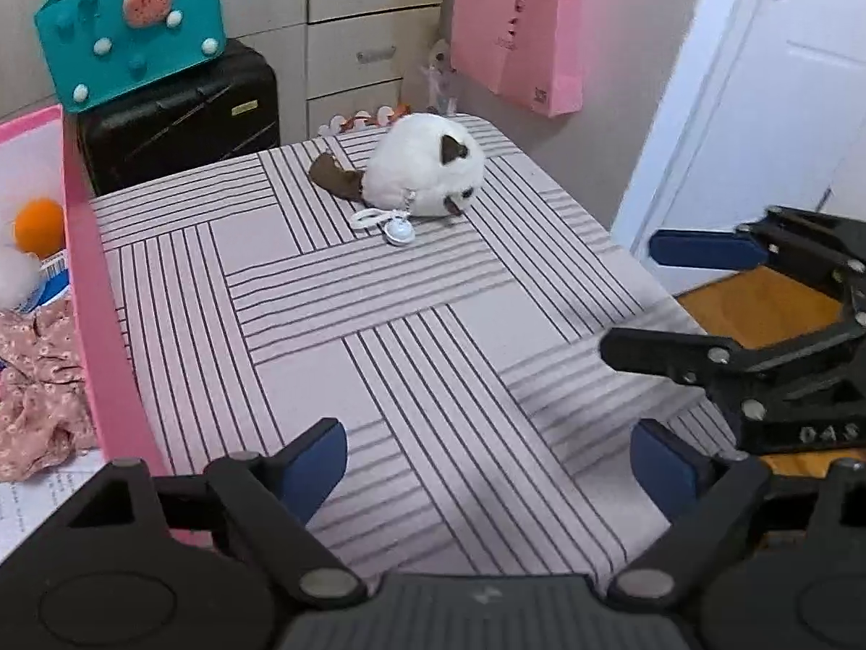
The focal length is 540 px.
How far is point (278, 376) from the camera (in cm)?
28.6
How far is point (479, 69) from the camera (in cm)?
101.0
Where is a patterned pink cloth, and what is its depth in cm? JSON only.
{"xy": [43, 421], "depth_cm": 18.8}
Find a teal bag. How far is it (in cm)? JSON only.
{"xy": [135, 16], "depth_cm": 57.8}
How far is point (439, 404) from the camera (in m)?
0.294
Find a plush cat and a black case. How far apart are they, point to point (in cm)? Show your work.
Plush cat: at (425, 169), depth ≈ 35.0 cm
Black case: at (215, 111), depth ≈ 76.6 cm
Gap in the image plane ≈ 45.6 cm
Depth gap = 76.6 - 35.0 = 41.6 cm
Distance = √(gap in the image plane² + depth gap²) = √(45.6² + 41.6²) = 61.7 cm
